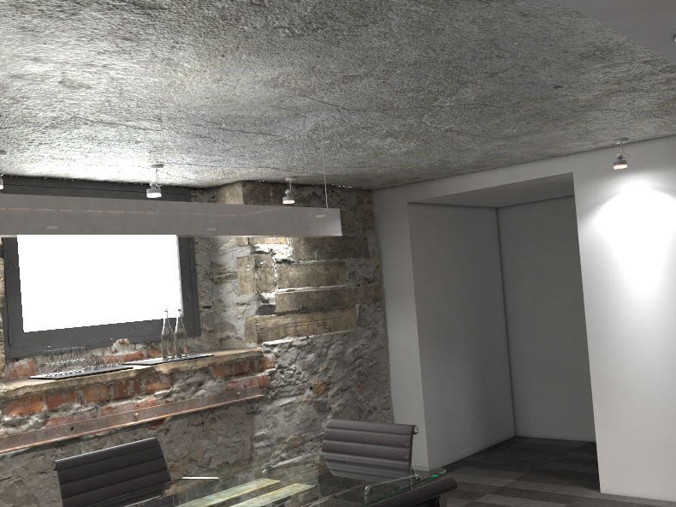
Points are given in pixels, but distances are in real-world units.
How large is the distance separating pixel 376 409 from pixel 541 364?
169 cm

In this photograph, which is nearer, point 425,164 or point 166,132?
point 166,132

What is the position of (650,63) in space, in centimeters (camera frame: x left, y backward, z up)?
(-116, -284, 70)

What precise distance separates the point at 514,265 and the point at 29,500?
4.42m

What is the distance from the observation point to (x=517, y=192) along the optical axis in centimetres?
569

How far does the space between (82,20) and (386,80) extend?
117 cm

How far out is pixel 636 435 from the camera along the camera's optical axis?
4.62 meters

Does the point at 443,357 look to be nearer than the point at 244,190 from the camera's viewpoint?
No

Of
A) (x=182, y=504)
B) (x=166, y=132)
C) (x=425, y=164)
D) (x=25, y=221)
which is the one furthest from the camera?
(x=425, y=164)

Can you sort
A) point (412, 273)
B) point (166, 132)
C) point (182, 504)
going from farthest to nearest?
point (412, 273)
point (166, 132)
point (182, 504)

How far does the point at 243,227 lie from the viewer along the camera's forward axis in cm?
272

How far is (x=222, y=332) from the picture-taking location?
5001 mm

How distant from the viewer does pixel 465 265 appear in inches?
246

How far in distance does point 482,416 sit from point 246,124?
3.85 metres

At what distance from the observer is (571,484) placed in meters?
5.01

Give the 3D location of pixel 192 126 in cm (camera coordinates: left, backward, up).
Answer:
(62, -324, 54)

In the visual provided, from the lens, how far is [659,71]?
2.97m

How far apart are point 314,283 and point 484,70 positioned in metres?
2.74

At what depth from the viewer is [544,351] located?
6.46 m

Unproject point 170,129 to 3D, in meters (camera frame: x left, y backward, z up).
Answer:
(0.72, -3.27, 0.53)

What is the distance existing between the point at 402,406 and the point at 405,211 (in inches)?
57.9

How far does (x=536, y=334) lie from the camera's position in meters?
6.50

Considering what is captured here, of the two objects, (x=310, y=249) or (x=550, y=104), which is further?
(x=310, y=249)
